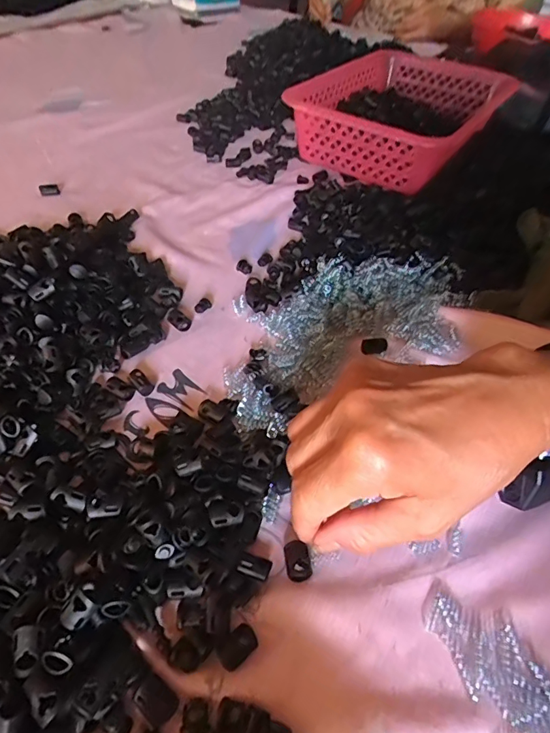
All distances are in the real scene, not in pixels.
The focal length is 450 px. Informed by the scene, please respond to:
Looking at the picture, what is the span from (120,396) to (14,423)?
0.068 m

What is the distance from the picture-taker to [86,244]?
39.8cm

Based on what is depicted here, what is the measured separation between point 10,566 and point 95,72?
31.84 inches

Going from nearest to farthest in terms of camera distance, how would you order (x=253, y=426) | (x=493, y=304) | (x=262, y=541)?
1. (x=262, y=541)
2. (x=253, y=426)
3. (x=493, y=304)

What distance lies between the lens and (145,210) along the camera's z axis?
486 millimetres

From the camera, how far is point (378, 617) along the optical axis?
0.243 metres

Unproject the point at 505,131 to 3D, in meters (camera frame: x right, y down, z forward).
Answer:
(0.274, -0.279, 0.539)

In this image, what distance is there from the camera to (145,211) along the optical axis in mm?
486

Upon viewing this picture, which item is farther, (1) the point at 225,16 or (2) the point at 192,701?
(1) the point at 225,16

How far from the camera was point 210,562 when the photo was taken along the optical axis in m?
0.239

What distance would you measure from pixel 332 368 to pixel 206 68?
0.700m

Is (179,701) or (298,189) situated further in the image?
(298,189)

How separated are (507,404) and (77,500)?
0.765ft

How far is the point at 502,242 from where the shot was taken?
1.530 feet

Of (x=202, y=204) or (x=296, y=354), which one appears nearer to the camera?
(x=296, y=354)

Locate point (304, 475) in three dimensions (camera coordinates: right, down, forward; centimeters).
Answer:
(1.4, 5.3, 22.1)

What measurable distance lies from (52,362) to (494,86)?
0.656m

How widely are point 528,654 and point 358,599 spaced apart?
9.1 cm

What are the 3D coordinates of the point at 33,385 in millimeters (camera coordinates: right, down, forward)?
(-162, 13, 306)

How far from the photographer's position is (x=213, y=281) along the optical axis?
0.418 m

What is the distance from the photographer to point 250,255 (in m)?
0.444

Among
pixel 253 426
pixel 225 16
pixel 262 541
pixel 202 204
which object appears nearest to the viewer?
pixel 262 541

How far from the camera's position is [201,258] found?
1.460ft
